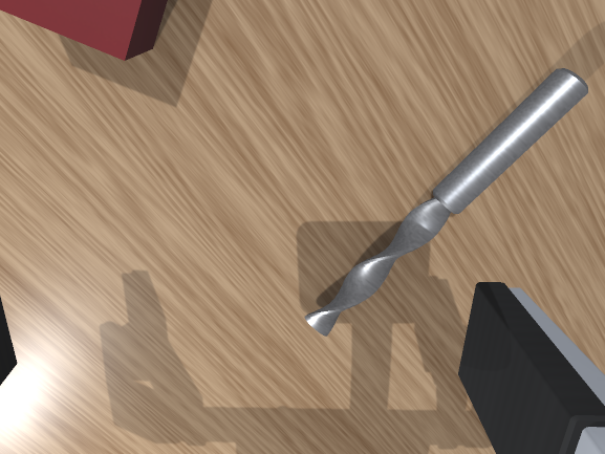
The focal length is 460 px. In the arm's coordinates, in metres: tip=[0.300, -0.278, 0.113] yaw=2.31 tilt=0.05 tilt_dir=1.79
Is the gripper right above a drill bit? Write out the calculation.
Drill bit: at (460, 188)
Where the gripper would land: (245, 198)
Error right in the image: about 0.070 m
Error up in the image: about 0.008 m
Image right, in the arm's axes = (cos(yaw), sin(yaw)) = (cos(2.31), sin(2.31)) = (-0.674, 0.739)
Image up, in the arm's axes = (-sin(yaw), cos(yaw)) = (-0.739, -0.674)
Move = error right * image right + error up * image up = 0.070 * (-0.674, 0.739) + 0.008 * (-0.739, -0.674) = (-0.053, 0.046) m
New position = tip + move = (0.300, -0.278) + (-0.053, 0.046) = (0.247, -0.232) m
Length of the move = sqrt((-0.053)^2 + 0.046^2) = 0.070 m
Lined up (within 0.02 m)? 0.070 >= 0.02, so no
